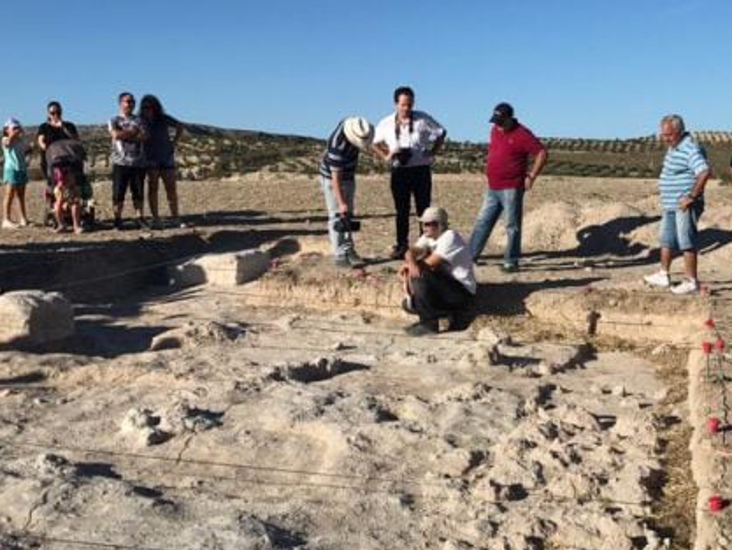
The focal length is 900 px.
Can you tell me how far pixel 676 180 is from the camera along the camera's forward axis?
7.22 metres

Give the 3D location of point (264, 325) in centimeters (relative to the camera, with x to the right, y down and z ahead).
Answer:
(-84, 42, 763)

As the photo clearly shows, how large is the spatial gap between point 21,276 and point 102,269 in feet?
2.70

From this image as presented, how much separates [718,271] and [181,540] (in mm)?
6826

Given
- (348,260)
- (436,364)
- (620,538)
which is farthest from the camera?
(348,260)

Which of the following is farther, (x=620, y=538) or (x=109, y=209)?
(x=109, y=209)

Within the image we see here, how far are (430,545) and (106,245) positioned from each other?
7374 millimetres

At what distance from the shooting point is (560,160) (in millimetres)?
37586

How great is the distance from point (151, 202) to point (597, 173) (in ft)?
65.8

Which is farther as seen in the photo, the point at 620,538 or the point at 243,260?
the point at 243,260

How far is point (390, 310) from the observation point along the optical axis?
8.21 meters

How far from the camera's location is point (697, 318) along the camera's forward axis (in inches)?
275

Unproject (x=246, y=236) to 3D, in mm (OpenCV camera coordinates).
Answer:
(-1479, -492, 11436)

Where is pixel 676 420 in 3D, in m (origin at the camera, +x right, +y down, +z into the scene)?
(1.78, 0.84, 5.04)

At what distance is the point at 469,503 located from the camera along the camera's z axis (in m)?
3.90

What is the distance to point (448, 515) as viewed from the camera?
12.5 ft

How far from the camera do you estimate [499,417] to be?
502cm

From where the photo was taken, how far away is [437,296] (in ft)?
24.1

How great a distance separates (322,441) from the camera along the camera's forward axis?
475 cm

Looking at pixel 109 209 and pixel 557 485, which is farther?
pixel 109 209

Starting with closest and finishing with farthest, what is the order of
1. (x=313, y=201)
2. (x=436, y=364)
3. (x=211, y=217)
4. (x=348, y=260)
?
(x=436, y=364) < (x=348, y=260) < (x=211, y=217) < (x=313, y=201)

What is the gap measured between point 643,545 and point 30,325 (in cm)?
491

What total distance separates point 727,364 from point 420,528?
107 inches
